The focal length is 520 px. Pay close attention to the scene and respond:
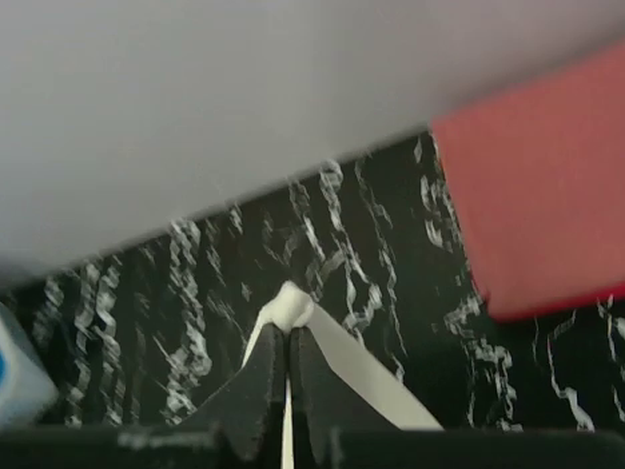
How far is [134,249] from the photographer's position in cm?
72.8

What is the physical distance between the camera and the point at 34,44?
0.445m

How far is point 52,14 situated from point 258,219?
317 millimetres

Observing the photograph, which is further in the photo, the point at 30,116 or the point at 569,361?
the point at 30,116

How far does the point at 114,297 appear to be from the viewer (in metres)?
0.704

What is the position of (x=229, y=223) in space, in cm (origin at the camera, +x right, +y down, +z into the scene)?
(-10.8, -1.3, 67.5)

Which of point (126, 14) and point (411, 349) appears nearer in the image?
point (126, 14)

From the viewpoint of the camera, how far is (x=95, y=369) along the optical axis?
0.663 m

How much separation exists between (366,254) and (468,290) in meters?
0.117

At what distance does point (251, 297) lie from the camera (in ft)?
2.006

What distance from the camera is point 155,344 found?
0.640 metres

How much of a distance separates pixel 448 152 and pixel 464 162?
0.020m

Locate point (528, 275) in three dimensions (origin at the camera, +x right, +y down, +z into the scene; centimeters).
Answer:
(18.2, 3.5, 44.6)

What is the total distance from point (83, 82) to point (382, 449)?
1.726 ft

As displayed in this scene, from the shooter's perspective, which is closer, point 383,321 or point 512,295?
point 512,295

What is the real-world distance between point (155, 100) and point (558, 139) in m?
0.383

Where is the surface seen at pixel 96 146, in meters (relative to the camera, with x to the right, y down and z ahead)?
(-0.233, -0.095, 0.561)

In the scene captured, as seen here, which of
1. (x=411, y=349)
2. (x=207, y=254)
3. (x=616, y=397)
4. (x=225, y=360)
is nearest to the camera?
(x=616, y=397)

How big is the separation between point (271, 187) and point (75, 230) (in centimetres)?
27.1

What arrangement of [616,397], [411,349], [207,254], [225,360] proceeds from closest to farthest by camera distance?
[616,397], [411,349], [225,360], [207,254]

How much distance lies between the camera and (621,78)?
1.602ft

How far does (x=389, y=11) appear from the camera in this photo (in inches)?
18.81

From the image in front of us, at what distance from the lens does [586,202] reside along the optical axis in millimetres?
454
